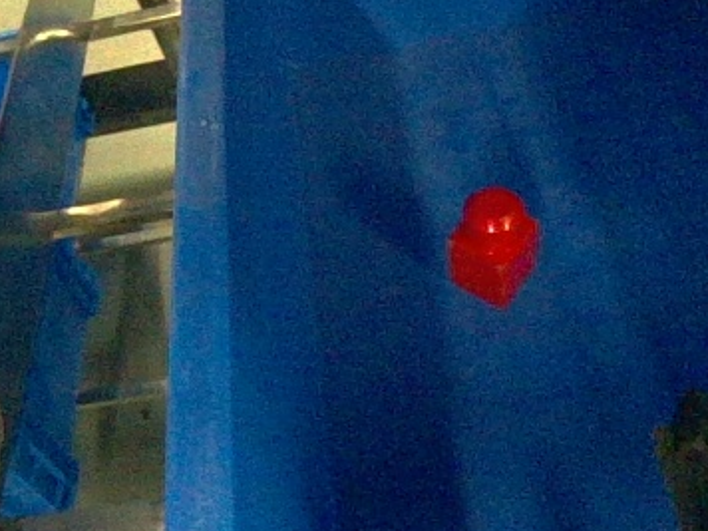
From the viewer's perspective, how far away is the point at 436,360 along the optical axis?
393 mm

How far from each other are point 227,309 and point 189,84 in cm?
10.1

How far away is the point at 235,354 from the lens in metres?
0.224

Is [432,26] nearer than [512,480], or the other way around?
[512,480]

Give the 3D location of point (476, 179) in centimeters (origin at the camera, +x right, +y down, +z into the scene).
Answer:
(6.7, -4.8, 45.6)

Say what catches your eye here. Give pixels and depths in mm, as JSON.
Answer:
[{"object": "small red block", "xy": [492, 243], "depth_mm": 375}, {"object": "blue bin", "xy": [205, 325], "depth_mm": 223}]

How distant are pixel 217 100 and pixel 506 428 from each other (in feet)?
0.649

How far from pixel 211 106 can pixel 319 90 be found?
238mm

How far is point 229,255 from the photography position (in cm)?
23.7

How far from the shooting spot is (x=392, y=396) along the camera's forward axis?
0.384m

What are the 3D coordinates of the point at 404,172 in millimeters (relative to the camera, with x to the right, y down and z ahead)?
(28, -54, 464)

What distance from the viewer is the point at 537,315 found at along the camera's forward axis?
402mm

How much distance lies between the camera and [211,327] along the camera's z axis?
223mm

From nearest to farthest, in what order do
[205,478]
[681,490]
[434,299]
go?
[681,490] → [205,478] → [434,299]

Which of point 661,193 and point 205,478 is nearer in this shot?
point 205,478

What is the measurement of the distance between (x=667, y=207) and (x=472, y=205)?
0.383 feet

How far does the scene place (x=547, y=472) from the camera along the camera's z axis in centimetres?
35.7

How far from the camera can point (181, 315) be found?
0.226 m
